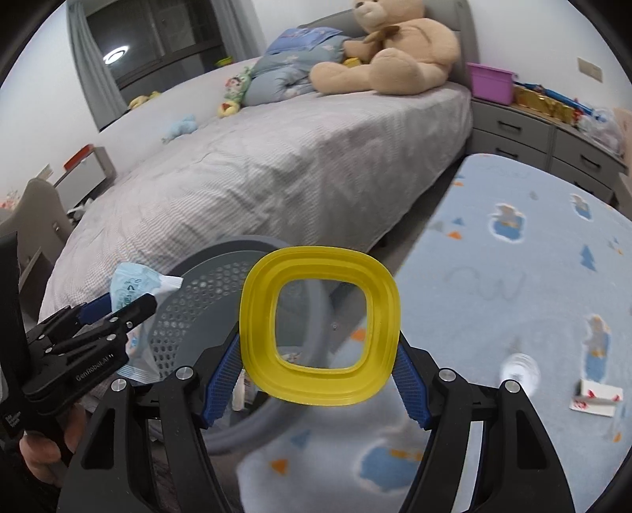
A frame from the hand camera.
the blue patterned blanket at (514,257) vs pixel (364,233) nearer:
the blue patterned blanket at (514,257)
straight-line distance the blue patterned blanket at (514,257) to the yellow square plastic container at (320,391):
10.4 inches
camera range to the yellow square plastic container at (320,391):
4.1 inches
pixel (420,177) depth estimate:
29.7 inches
